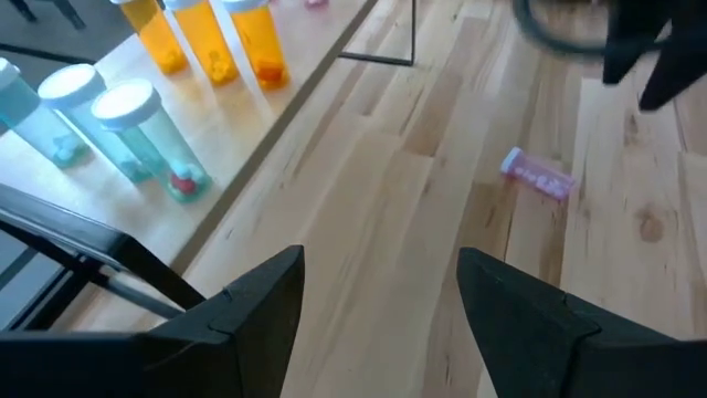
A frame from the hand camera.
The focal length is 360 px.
1. What distance is the spot at pixel x=460, y=58 from the camera at?
0.477 m
2. What distance is the spot at pixel x=223, y=105 from the camera at?
0.241 m
3. What's farther from the viewpoint: the spot at pixel x=109, y=303 or the spot at pixel x=23, y=30?
the spot at pixel x=23, y=30
4. What distance separates the spot at pixel x=204, y=66 from the camera?
0.248 m
